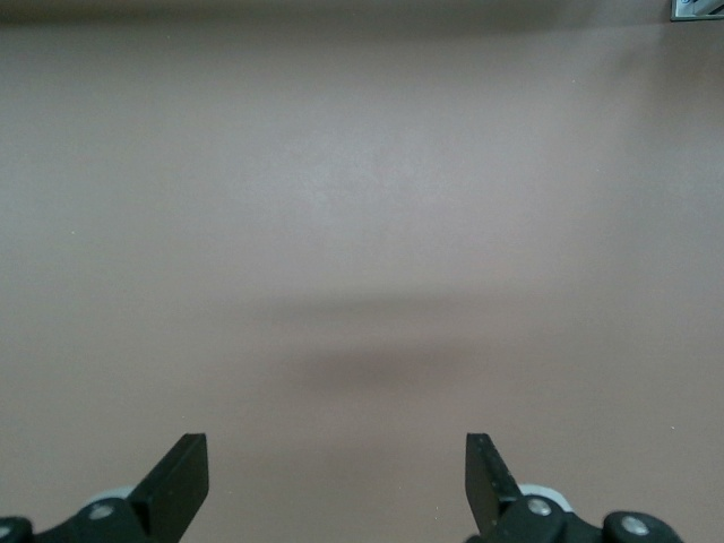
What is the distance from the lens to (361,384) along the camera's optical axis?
1.937ft

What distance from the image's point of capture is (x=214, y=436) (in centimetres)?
60.1

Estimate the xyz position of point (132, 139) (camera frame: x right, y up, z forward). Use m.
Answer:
(-0.298, 0.175, 0.556)

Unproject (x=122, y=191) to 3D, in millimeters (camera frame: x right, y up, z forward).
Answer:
(-315, 110, 564)

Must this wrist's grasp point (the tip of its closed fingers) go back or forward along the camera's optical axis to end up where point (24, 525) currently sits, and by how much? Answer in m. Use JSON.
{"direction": "back", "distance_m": 0.066}

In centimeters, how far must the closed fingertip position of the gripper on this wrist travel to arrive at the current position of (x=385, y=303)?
41.6

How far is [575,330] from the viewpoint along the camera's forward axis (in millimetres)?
580

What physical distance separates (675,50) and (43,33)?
30.93 inches

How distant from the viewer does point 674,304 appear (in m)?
0.575

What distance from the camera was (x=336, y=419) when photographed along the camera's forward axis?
596 mm

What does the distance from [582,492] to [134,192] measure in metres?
0.728

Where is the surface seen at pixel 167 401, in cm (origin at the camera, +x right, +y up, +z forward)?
(-27.0, -17.0, 59.6)

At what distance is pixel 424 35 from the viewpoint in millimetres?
539

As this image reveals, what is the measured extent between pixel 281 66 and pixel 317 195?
0.165 metres

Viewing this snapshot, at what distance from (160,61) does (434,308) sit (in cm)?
46.9

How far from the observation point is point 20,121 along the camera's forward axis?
1.820 feet

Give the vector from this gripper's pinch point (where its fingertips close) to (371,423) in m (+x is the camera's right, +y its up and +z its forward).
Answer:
(0.019, -0.138, 0.432)

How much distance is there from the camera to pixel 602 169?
55.6cm

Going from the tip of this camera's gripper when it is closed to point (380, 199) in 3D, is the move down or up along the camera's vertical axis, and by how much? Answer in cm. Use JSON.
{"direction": "up", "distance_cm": 16.1}

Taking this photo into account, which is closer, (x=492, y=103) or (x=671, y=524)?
(x=492, y=103)

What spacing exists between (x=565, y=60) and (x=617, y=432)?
0.495 meters

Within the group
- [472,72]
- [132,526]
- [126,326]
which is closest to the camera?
[132,526]

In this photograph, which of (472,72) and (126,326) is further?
(126,326)

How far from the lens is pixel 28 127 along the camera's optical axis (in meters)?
0.556

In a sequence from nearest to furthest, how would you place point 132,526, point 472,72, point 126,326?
1. point 132,526
2. point 472,72
3. point 126,326

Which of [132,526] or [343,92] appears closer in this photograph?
[132,526]

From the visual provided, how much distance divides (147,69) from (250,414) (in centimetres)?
46.7
